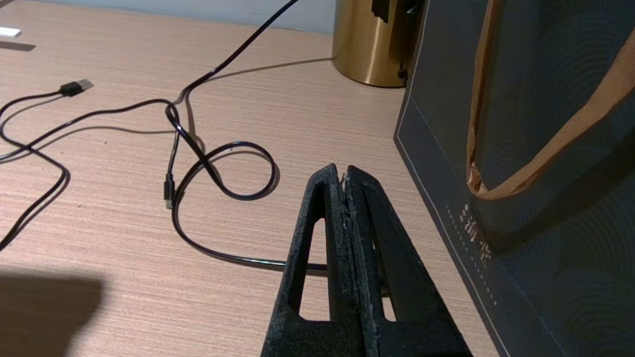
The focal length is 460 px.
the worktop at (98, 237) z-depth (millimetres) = 342
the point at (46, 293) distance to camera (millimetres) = 303
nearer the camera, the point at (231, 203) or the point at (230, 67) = point at (231, 203)
